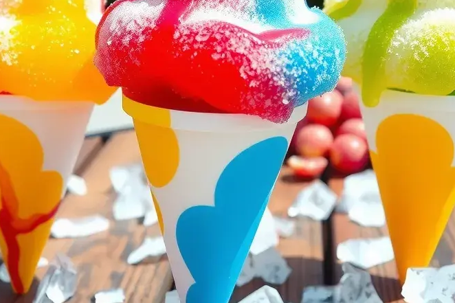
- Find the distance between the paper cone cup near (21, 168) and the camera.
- Roughly 56.1cm from the viewpoint.
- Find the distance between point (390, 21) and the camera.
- Roughly 54.2cm from the viewpoint.
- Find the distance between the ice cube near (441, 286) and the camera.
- Roughly 55.8cm from the viewpoint.
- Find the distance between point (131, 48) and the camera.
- Roughly 47.8cm from the viewpoint.
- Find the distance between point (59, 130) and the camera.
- Roughly 55.9cm from the viewpoint.
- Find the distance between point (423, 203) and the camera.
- Roughly 57.9cm from the viewpoint.
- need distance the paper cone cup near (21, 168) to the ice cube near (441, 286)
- Best guess: 22.0cm.
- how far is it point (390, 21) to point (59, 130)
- The distance is about 17.4cm.
